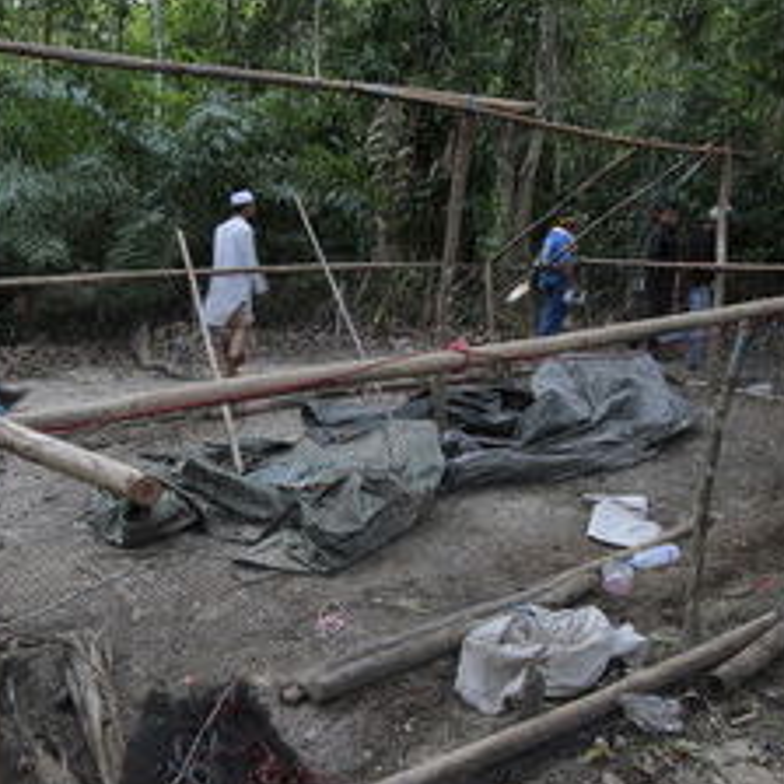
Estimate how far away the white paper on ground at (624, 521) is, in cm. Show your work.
Opposite edges: (586, 526), (662, 526)
True size: about 39.0 cm
Apparent size = 662 - 586 = 76 px
Focal length: about 960 px
Depth = focal length * true size / apparent size = 960 * 39.0 / 76 = 492.6 cm
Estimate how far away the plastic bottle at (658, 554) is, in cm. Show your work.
Opposite edges: (628, 563), (681, 551)
True size: about 24.8 cm
Apparent size = sqrt((681 - 628)^2 + (563 - 551)^2) = 54 px
Depth = focal length * true size / apparent size = 960 * 24.8 / 54 = 440.9 cm
